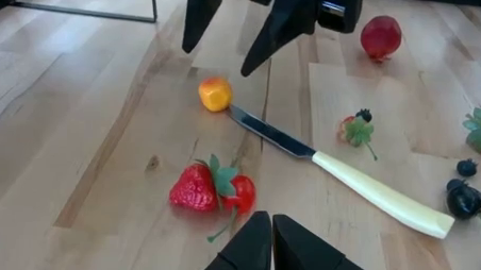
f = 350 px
Q: To reach the dark cherry near x=463, y=198, which vertical direction in the picture must the round dark-red pomegranate near x=381, y=36 travel?
A: Down.
Q: Which side of the image should the round dark-red pomegranate near x=381, y=36 move toward to become horizontally centred?
A: Left.
Q: Based on the image, should the gripper go right or left to steer clear of the dark cherry near x=463, y=198?
A: Left.
Q: With respect to the dark cherry near x=463, y=198, where is the round dark-red pomegranate near x=381, y=36 in depth from the camera: farther or closer?
A: Farther.
